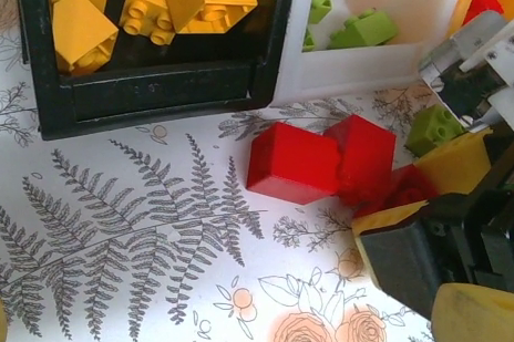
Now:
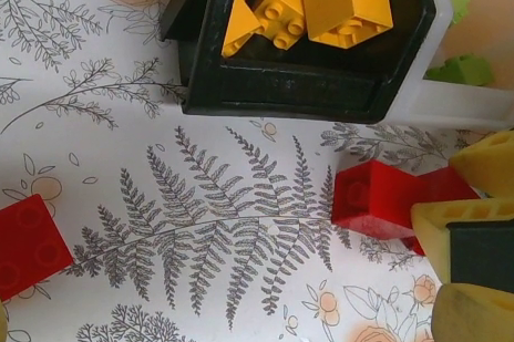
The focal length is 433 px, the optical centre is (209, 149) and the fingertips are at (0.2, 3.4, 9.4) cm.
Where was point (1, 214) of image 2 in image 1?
out of view
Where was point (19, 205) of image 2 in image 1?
out of view
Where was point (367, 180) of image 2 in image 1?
[268, 164]
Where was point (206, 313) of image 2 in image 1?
[107, 336]
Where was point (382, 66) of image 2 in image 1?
[257, 48]
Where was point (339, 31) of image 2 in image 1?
[205, 18]
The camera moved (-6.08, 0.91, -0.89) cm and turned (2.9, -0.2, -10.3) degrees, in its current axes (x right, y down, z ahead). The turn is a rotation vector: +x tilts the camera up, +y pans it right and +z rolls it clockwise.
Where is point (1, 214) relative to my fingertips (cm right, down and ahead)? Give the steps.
Match in image 1: out of view, so can't triangulate
Depth by eye ≈ 16.3 cm
Right of the camera = (x - centre x) × depth / focal length = (1 - 209) × 16.3 / 433 = -7.8 cm
Down from the camera = (y - centre y) × depth / focal length = (214 - 149) × 16.3 / 433 = 2.4 cm
Offset = (right, down, depth) - fingertips = (-7.8, 2.4, 16.3) - (0.2, 3.4, 9.4) = (-8.0, -1.0, 6.9) cm
Between the fingers? no
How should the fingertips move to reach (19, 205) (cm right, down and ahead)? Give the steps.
Match in image 1: out of view, so can't triangulate
Depth by eye ≈ 16.6 cm
Right of the camera = (x - centre x) × depth / focal length = (19 - 209) × 16.6 / 433 = -7.3 cm
Down from the camera = (y - centre y) × depth / focal length = (205 - 149) × 16.6 / 433 = 2.1 cm
Offset = (right, down, depth) - fingertips = (-7.3, 2.1, 16.6) - (0.2, 3.4, 9.4) = (-7.5, -1.3, 7.2) cm
Between the fingers? no
